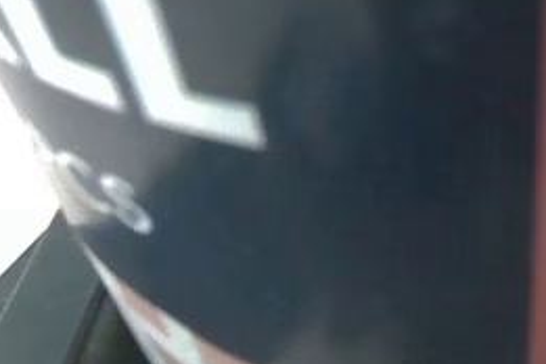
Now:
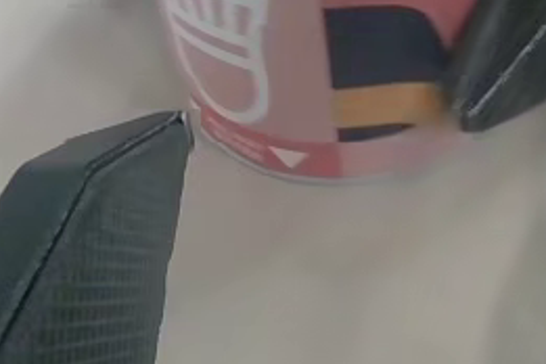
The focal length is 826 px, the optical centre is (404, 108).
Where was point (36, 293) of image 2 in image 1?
on the gripper
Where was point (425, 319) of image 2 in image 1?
out of view
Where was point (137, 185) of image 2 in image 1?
on the gripper
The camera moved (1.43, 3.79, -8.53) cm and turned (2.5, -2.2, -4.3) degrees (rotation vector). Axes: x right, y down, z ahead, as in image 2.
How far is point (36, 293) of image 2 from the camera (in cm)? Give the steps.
Match in image 1: it moves with the camera, so can't triangulate
Depth ≈ 6.2 cm
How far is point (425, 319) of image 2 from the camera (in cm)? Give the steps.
Match in image 1: out of view, so can't triangulate
Depth ≈ 13.8 cm
